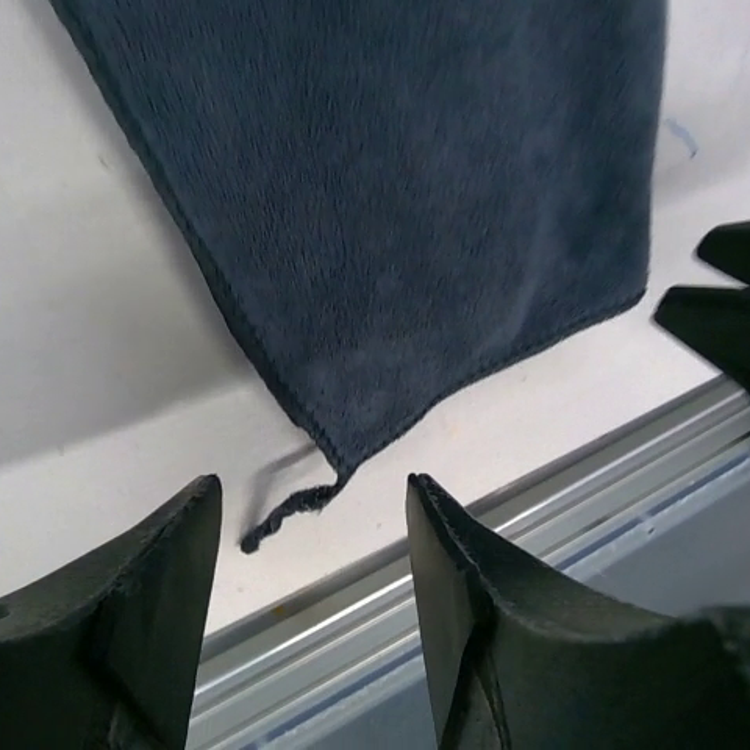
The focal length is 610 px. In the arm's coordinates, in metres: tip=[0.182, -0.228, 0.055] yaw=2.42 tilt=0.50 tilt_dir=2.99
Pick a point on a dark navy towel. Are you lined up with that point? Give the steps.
Dark navy towel: at (403, 186)
Spot straight below the gripper: (256, 387)
Offset right in the image ≈ 0.041 m
Offset up in the image ≈ 0.058 m
Image right, in the arm's axes = (cos(yaw), sin(yaw)) = (cos(2.42), sin(2.42)) = (-0.751, 0.661)
Image up, in the arm's axes = (-sin(yaw), cos(yaw)) = (-0.661, -0.751)
Move = offset right × image right + offset up × image up = 0.041 × (-0.751, 0.661) + 0.058 × (-0.661, -0.751) = (-0.069, -0.016) m
New position = tip + move = (0.182, -0.228) + (-0.069, -0.016) = (0.113, -0.244) m
Length of the move = √((-0.069)² + (-0.016)²) = 0.071 m
Lined up (within 0.02 m)? 0.071 ≥ 0.02, so no
